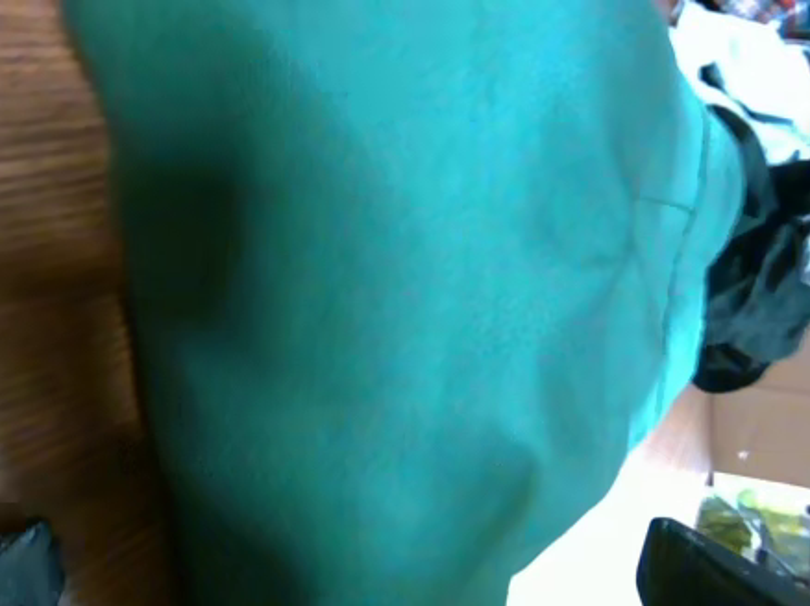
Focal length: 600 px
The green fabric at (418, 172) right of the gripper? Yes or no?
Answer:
Yes
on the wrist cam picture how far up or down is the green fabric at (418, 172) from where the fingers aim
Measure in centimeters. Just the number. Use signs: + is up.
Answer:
5.1
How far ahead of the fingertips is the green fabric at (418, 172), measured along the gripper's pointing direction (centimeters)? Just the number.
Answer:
3.7
